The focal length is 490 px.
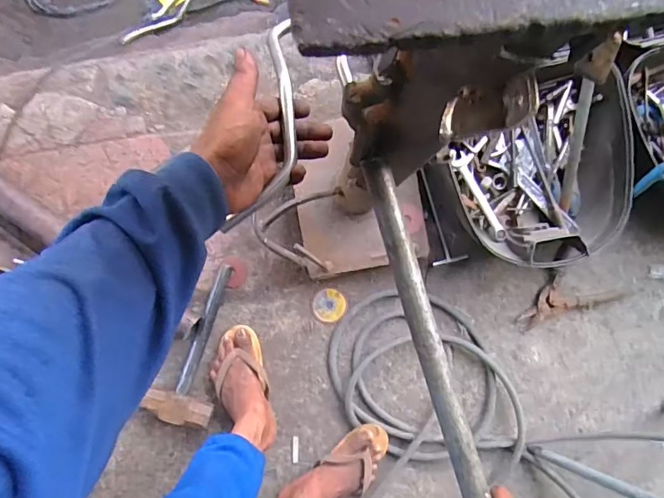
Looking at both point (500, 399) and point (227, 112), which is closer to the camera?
point (227, 112)

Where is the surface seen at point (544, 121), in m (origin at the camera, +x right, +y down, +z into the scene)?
(0.410, -0.245, 0.914)

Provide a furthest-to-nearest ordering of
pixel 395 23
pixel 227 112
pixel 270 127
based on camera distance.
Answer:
pixel 270 127, pixel 227 112, pixel 395 23

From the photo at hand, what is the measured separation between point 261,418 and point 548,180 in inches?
28.16

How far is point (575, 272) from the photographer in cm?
99.2

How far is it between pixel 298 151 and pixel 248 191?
6.3cm

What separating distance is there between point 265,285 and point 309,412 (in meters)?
0.271

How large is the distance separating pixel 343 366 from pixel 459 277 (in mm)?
297

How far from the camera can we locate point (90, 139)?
96.0 centimetres

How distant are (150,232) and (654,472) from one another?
1.126 m

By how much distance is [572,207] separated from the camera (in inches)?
36.82

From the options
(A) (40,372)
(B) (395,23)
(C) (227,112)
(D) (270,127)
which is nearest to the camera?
(B) (395,23)

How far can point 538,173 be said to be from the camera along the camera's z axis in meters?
0.925

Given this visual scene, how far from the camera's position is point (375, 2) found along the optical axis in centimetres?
13.3

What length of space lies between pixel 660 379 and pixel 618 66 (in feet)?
2.083

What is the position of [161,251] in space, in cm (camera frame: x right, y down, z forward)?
(-10.7, 0.1, 31.2)

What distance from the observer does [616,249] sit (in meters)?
0.978

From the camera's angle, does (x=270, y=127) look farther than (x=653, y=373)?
No

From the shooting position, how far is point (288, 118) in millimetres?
425

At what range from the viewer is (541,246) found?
90.6cm

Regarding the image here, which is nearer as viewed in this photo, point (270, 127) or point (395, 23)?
point (395, 23)

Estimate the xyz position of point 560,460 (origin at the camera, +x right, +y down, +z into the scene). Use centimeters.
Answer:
(43.4, 40.1, 90.1)

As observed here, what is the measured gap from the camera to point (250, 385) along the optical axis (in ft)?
3.070
